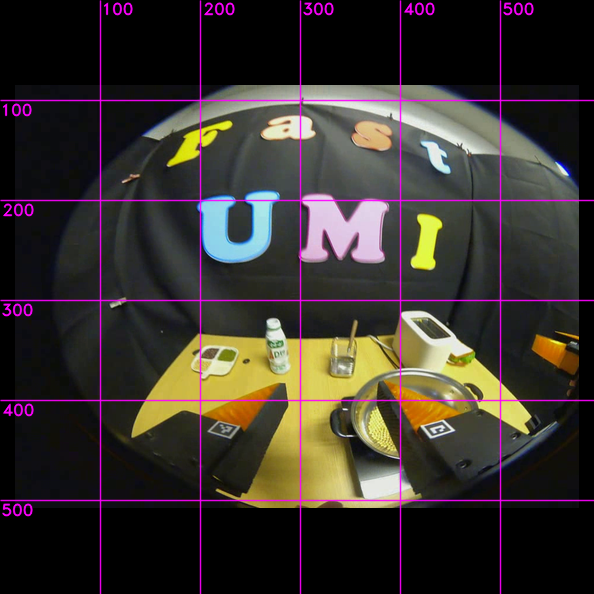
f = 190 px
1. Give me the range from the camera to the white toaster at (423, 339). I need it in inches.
16.8 inches
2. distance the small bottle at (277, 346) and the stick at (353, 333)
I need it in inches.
9.8 inches
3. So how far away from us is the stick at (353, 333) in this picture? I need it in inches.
22.9 inches
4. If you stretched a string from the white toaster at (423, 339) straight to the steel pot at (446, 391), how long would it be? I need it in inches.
7.6 inches
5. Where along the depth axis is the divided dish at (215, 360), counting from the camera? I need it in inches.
23.4 inches
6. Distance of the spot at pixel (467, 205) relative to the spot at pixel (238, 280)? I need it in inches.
51.1 inches
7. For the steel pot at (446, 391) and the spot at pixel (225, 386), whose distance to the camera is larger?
the spot at pixel (225, 386)
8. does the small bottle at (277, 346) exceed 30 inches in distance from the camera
no
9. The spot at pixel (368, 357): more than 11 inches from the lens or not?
yes
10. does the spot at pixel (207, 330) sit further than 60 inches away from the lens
no
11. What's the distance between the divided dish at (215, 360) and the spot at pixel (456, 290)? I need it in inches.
49.6 inches
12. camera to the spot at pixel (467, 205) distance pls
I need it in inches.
23.7 inches
